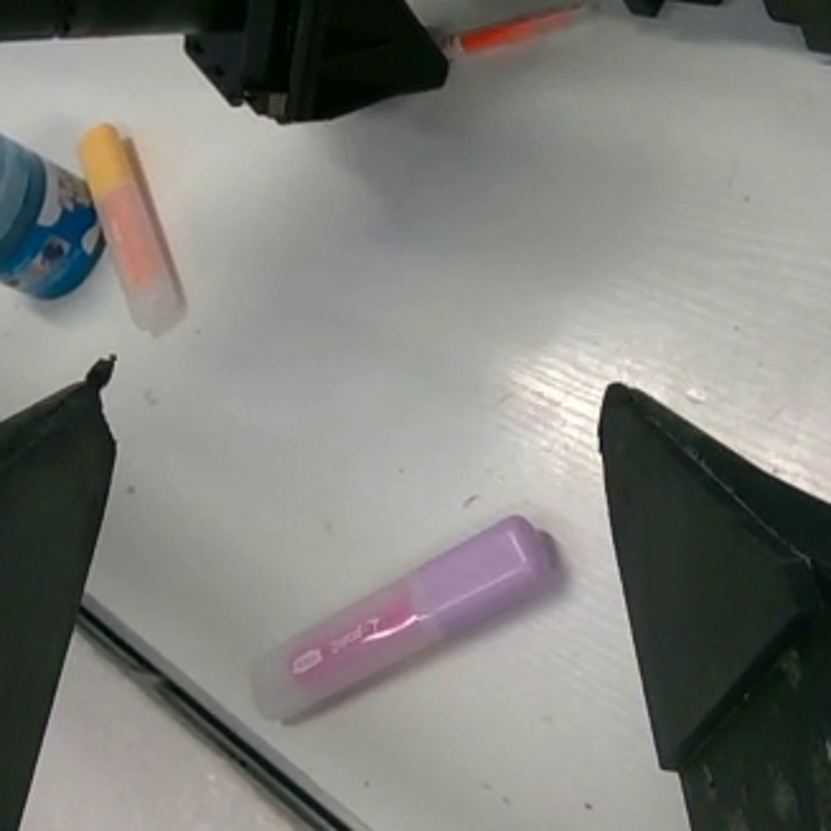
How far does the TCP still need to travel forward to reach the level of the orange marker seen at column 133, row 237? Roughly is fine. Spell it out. twenty-three centimetres
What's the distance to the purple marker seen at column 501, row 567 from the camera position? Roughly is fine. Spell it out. thirty-one centimetres
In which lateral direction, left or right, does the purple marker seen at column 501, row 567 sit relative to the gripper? right
